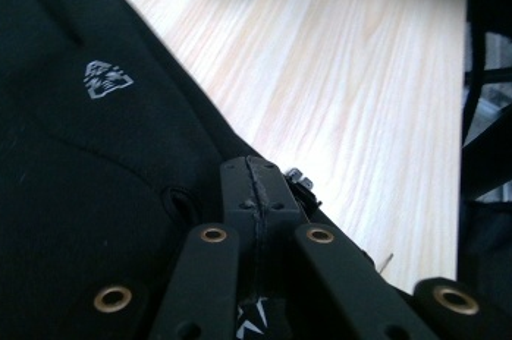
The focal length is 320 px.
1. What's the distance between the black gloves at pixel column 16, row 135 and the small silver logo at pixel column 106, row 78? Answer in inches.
Somewhere around 1.5 in.
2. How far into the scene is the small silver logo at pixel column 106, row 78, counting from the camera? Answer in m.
Roughly 0.123 m.
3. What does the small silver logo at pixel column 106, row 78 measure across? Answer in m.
About 0.015 m.
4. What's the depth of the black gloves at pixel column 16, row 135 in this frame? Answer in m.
The depth is 0.099 m.
